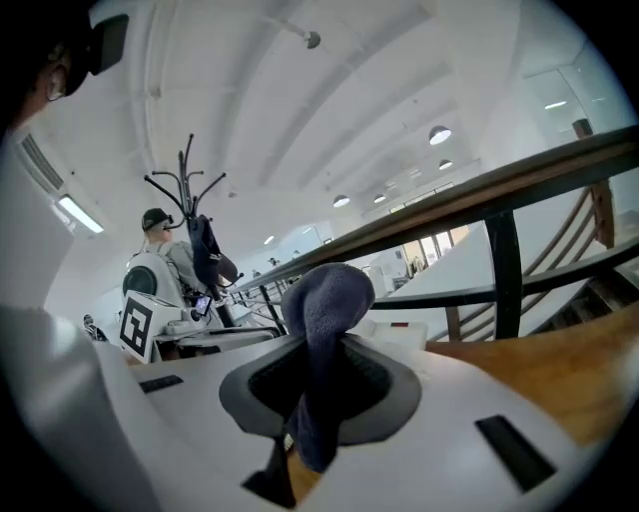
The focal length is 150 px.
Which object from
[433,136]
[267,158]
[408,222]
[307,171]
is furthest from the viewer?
[307,171]

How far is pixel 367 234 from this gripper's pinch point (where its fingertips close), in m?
0.284

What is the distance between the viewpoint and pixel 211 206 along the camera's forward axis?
444.4 centimetres

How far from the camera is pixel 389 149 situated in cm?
524.4

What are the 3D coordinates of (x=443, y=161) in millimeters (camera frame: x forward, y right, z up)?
(4990, 5484, 4354)

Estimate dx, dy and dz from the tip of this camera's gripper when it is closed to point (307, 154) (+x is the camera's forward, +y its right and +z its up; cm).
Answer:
(436.3, -48.4, 353.4)

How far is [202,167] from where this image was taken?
297.6 centimetres

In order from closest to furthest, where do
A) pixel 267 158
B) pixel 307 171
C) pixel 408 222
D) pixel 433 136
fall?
pixel 408 222
pixel 433 136
pixel 267 158
pixel 307 171

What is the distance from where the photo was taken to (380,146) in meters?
5.021

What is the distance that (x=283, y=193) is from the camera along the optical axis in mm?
5695

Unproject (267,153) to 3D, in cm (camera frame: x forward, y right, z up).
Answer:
(376.1, -159.6, 306.8)

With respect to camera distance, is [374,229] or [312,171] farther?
[312,171]

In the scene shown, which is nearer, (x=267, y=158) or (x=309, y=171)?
(x=267, y=158)

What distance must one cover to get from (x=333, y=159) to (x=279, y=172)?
2.126 metres

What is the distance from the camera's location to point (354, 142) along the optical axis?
4.547 metres

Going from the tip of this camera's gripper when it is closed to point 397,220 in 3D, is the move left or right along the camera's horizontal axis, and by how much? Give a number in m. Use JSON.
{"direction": "right", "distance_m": 0.161}

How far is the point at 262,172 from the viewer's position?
4.369 metres

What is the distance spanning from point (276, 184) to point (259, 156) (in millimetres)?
1509

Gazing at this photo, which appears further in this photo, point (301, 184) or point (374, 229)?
point (301, 184)

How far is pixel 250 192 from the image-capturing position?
4963 mm

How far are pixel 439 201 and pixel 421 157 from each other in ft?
28.335

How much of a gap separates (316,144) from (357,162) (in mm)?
2357

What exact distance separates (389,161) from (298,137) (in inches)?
184.37

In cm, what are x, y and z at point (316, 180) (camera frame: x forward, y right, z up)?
(597.7, -24.0, 330.0)

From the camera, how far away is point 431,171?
5774mm

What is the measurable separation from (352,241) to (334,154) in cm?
590.8
